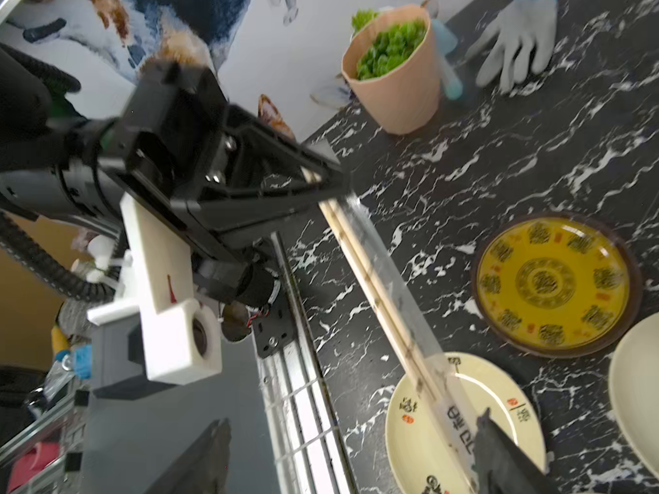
The yellow plate at (556, 272), left or right of the fingertips, and how much? In mm, please. Reply in plain English.
The side-to-side move that centers the gripper on the yellow plate at (556, 272) is 213 mm right.
What is the forward (approach-axis) distance from the jaw tips to the yellow plate at (556, 272)? In mm, please. Reply in plain English.
Along the tool axis, the yellow plate at (556, 272) sits beyond the tool tip by 246 mm.
